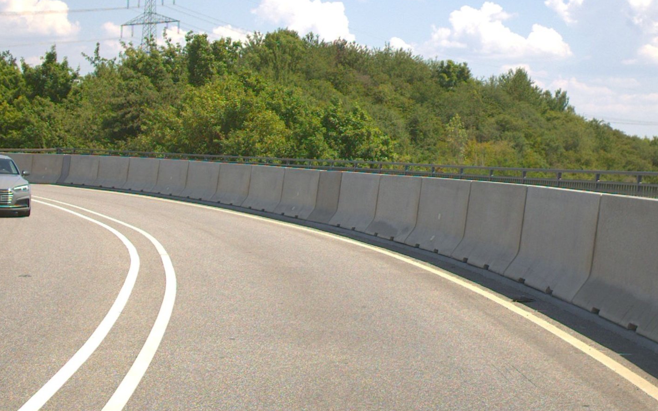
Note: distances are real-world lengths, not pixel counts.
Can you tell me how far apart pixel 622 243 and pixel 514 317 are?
128 cm

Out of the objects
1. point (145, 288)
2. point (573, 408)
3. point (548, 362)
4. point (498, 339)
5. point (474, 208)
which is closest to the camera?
point (573, 408)

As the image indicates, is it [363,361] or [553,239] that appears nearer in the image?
[363,361]

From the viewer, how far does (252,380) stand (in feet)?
36.7

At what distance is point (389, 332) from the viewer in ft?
47.0

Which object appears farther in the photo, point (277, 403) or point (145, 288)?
point (145, 288)

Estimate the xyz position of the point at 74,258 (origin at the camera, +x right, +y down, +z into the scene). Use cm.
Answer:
(-367, 76, 2314)

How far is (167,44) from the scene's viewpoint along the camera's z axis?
75605 mm

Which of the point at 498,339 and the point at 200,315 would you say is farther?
the point at 200,315

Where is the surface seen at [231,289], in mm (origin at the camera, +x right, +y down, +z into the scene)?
(-1127, 964, 18597)

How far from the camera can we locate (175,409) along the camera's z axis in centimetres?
1004

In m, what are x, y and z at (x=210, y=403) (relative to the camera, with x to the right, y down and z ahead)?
(-0.75, 1.24, 10.18)

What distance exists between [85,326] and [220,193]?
32.0 m

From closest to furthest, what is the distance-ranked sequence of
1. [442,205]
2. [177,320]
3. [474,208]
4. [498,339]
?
[498,339], [177,320], [474,208], [442,205]

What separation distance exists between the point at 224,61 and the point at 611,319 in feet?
197

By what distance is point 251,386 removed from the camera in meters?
11.0

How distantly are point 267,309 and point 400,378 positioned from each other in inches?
193

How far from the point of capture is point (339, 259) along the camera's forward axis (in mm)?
24135

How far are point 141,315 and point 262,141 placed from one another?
158ft

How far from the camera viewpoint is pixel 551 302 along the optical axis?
57.1 ft

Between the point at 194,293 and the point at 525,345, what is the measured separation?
536 centimetres

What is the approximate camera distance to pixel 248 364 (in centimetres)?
1210

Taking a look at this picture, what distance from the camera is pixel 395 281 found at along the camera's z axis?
65.4 ft
